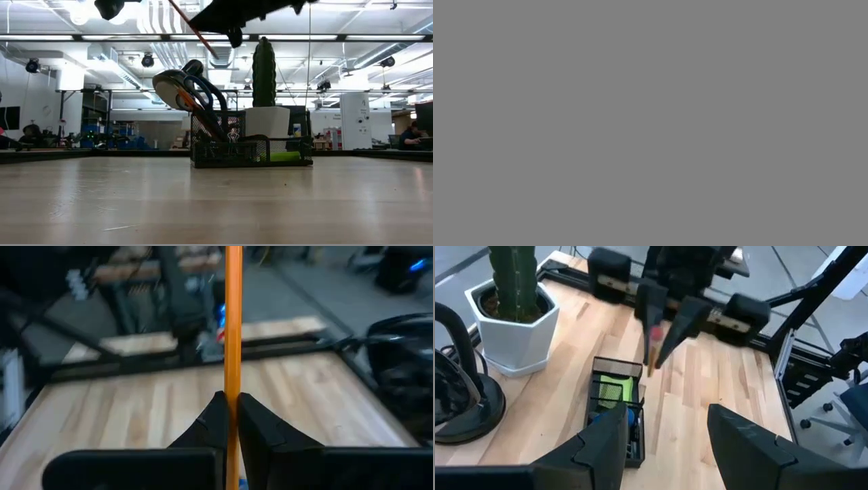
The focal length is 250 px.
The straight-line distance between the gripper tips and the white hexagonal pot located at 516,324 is 14.3 in.
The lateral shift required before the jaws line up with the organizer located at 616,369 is 3.0 in left.
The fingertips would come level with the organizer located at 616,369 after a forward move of 16.1 in.
